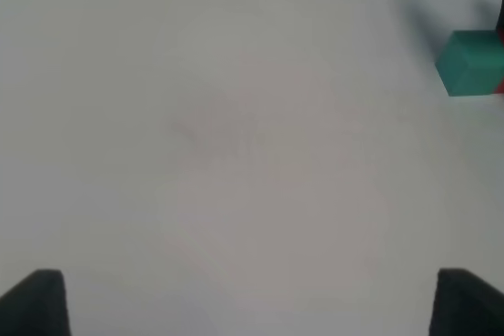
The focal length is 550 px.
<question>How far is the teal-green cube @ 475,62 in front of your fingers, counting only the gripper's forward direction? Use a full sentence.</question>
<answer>For the fingertips to be even with the teal-green cube @ 475,62, the arm must advance 13.5 inches.</answer>
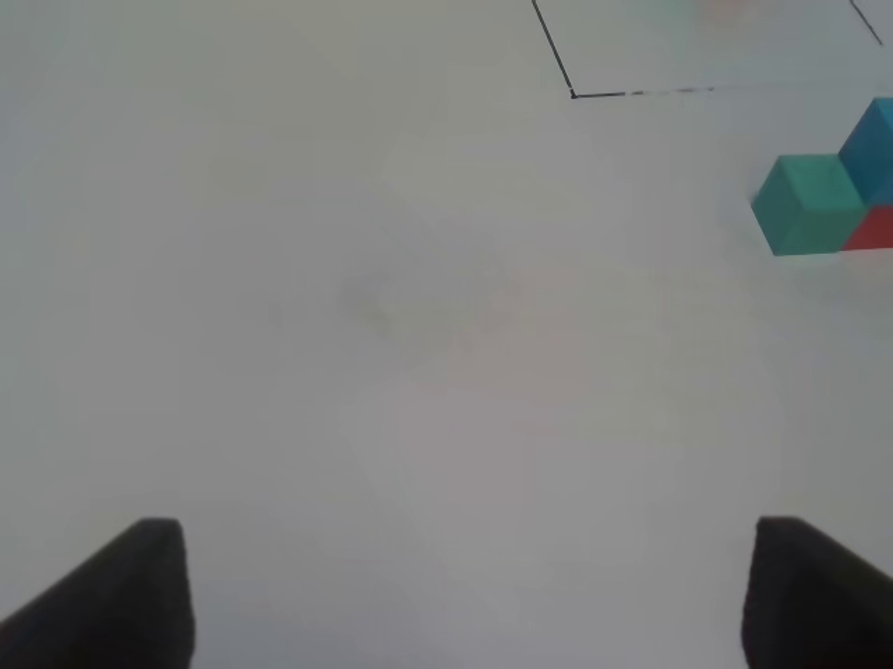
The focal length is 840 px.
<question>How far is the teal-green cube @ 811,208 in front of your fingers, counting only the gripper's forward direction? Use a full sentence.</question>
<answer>For the fingertips to be even with the teal-green cube @ 811,208, the arm must advance 13.4 inches.</answer>
